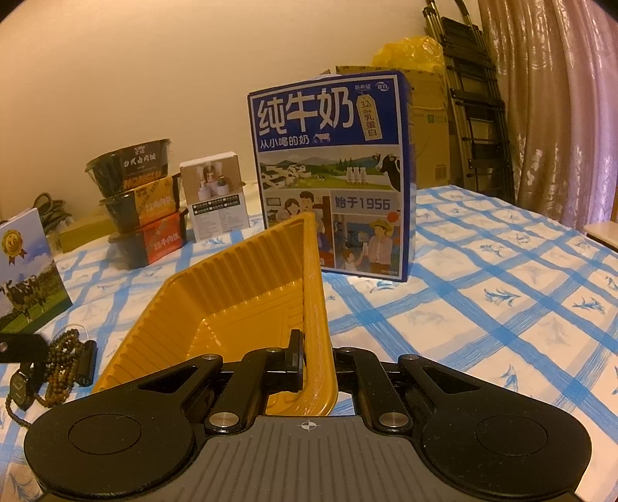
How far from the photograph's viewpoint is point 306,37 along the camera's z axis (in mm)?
993

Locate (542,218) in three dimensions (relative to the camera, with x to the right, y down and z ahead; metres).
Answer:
(0.611, -0.127, 0.563)

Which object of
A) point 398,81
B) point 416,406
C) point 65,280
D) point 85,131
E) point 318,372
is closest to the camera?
point 416,406

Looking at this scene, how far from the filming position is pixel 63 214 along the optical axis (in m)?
0.846

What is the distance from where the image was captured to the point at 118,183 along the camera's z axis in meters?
0.472

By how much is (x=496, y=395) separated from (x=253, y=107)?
0.429 metres

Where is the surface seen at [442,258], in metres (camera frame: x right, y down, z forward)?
(0.215, -0.014, 0.431)

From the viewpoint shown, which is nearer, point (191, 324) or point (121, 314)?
point (191, 324)

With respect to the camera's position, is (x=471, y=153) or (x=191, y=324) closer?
(x=191, y=324)

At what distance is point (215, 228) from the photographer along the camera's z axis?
63.5 centimetres

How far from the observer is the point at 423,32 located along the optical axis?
43.33 inches

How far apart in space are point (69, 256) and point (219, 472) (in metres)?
0.962

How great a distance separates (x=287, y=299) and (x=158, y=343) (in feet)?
0.444

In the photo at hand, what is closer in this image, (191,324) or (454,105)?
(191,324)

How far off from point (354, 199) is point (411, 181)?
78 mm

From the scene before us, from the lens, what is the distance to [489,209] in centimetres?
64.2

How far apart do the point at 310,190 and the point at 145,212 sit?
14.65 inches

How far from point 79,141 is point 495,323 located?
1.461m

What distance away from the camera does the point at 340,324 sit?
318 mm

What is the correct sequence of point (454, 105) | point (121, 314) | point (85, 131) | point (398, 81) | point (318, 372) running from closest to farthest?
point (318, 372)
point (398, 81)
point (121, 314)
point (85, 131)
point (454, 105)

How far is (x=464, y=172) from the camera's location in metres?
1.258

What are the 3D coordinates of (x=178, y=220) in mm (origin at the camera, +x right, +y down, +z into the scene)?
(-298, -106, 608)

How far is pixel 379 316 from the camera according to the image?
322mm
